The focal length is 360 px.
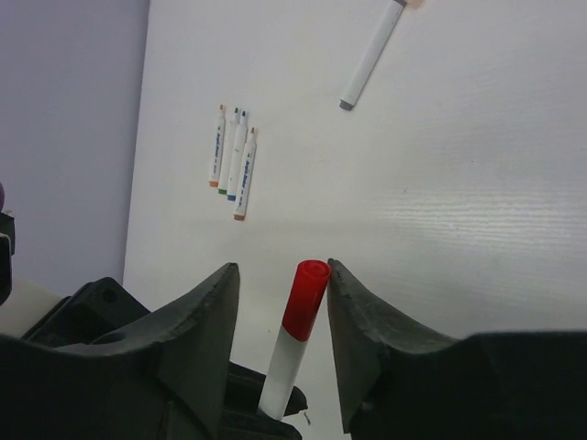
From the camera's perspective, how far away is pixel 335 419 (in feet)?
0.29

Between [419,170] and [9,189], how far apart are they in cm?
71.1

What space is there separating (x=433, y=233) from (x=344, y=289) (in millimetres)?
165

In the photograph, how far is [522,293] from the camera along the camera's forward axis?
0.21 m

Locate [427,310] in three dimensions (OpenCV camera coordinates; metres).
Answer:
(0.093, 0.061, 0.251)

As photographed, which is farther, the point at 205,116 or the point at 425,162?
the point at 205,116

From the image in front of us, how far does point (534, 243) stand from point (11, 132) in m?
0.79

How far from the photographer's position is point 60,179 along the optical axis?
691 millimetres

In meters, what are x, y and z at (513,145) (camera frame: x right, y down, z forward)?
(0.133, -0.047, 0.218)

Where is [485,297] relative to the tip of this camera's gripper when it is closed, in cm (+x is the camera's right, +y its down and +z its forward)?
(12.4, 2.7, 7.4)

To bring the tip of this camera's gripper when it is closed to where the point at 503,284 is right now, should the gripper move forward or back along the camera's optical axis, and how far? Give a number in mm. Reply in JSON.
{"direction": "forward", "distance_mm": 67}

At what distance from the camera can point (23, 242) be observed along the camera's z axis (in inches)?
25.95

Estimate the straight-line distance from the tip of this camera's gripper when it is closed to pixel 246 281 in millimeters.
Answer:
282

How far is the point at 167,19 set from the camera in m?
0.69

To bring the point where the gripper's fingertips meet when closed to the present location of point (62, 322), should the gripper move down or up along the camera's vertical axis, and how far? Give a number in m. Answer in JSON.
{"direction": "down", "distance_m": 0.029}

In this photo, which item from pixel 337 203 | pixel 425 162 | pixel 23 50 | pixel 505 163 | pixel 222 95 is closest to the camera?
pixel 505 163

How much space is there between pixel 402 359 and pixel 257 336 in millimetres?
375

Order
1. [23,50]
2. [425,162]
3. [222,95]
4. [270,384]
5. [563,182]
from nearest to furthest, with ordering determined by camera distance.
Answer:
1. [270,384]
2. [563,182]
3. [425,162]
4. [222,95]
5. [23,50]

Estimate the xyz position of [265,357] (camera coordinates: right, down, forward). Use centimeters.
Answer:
(-3.1, 14.3, 38.4)

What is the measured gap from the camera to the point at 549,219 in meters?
0.20

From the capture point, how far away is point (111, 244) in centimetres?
75.9

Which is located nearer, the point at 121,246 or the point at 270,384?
the point at 270,384

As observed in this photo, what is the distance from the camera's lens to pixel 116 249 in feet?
2.52

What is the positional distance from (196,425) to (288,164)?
323mm

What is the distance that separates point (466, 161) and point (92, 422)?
24.9cm

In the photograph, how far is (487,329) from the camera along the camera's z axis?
0.725ft
